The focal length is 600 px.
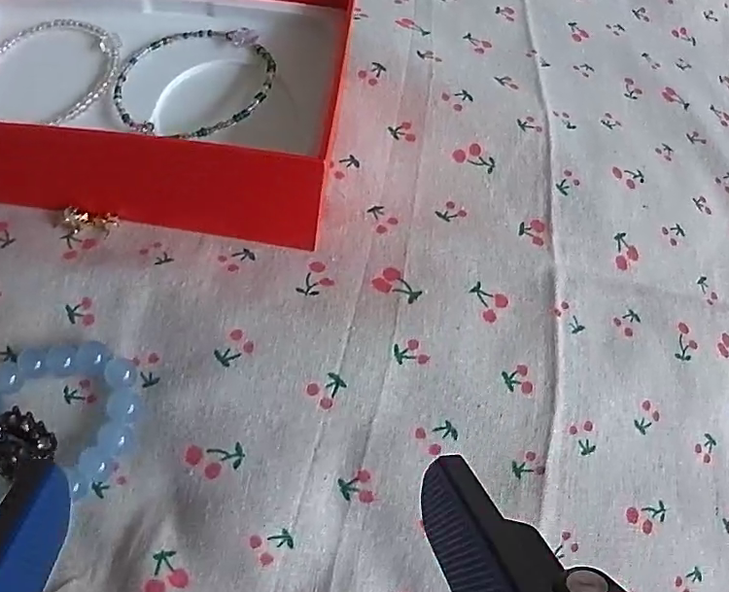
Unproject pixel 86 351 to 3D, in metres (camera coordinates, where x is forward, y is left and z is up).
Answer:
(0.187, 0.094, -0.019)

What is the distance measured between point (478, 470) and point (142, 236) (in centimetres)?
14.8

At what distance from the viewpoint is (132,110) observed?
19.8cm

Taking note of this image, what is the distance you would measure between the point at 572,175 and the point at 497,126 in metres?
0.040

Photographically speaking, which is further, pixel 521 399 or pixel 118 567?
pixel 521 399

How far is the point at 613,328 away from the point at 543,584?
0.167 meters

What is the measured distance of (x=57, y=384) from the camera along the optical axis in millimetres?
182

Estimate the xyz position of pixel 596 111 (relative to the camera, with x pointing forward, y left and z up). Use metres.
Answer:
(0.281, -0.121, 0.092)

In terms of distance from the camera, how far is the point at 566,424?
20.3 centimetres

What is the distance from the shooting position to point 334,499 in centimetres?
18.0

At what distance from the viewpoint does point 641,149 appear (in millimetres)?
274

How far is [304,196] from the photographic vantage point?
7.51 inches

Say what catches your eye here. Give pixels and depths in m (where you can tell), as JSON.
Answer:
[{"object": "black ornament", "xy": [19, 435], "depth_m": 0.167}, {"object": "clear bead bracelet", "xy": [59, 25]}, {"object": "red box", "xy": [107, 181], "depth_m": 0.192}, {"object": "pale blue bead bracelet", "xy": [49, 357]}, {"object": "dark bead bracelet", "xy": [263, 70]}]

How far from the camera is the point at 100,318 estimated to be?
195mm

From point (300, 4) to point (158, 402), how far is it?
6.36 inches

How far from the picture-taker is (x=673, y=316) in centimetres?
23.2

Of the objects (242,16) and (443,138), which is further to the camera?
(443,138)

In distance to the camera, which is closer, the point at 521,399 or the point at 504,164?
the point at 521,399
